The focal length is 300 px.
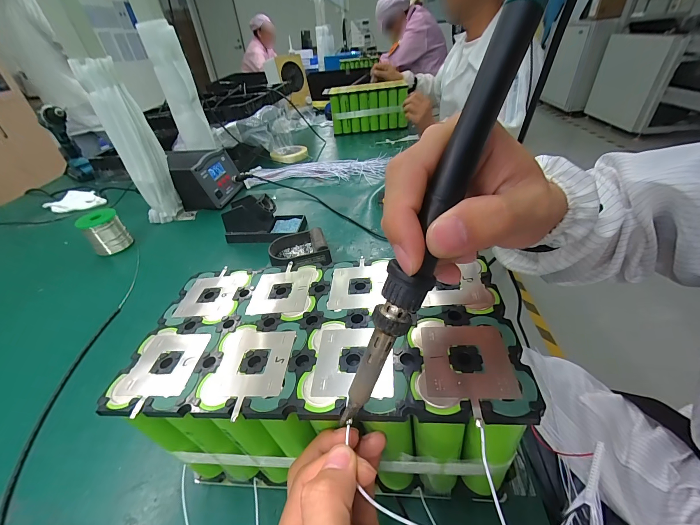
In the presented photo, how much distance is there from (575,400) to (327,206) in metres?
0.551

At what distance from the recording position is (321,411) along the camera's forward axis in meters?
0.173

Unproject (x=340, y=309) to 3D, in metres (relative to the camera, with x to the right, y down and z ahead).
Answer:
(-0.007, 0.036, 0.232)

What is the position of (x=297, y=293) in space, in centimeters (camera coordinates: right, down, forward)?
(-4.4, 2.6, 25.5)

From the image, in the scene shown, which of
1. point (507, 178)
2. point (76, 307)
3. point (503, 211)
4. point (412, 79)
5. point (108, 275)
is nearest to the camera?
point (503, 211)

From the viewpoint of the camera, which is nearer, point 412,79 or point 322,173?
point 322,173

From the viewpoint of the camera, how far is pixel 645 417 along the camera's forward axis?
40.5 centimetres

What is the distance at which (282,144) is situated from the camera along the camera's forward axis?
0.959 m

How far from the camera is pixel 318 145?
1.090 metres

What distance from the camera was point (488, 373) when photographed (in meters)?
0.175

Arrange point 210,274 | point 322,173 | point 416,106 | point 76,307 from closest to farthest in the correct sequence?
point 210,274
point 76,307
point 322,173
point 416,106

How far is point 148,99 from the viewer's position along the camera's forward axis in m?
1.602

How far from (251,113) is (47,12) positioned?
1.384ft

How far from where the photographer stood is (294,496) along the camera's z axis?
15.5 cm

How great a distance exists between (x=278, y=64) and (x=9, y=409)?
4.431ft

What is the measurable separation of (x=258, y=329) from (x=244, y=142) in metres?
0.815

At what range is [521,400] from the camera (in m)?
0.160

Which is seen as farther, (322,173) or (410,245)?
(322,173)

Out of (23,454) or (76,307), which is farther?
(76,307)

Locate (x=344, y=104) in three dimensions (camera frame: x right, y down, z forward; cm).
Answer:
(-2.0, -57.7, 110.8)

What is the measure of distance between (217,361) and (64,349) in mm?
369

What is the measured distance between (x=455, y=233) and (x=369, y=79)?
138.8 cm

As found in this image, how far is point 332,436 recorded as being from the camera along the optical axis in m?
0.173
